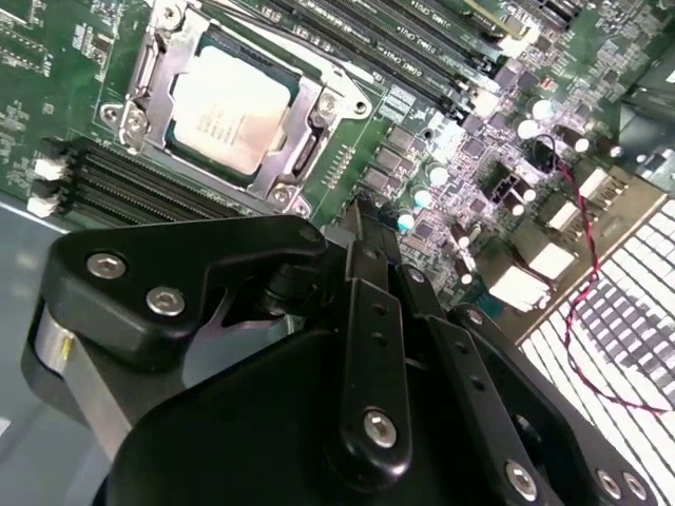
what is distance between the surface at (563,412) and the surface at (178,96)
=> The surface at (563,412) and the surface at (178,96) are 17.2cm apart.
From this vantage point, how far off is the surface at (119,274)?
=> The image puts the surface at (119,274) at a depth of 7.1cm.
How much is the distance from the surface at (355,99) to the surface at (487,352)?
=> The estimated distance from the surface at (487,352) to the surface at (355,99) is 11.8cm.
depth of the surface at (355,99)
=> From the viewpoint of this photo, the surface at (355,99) is 17.7cm away.
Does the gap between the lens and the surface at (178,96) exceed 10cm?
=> yes
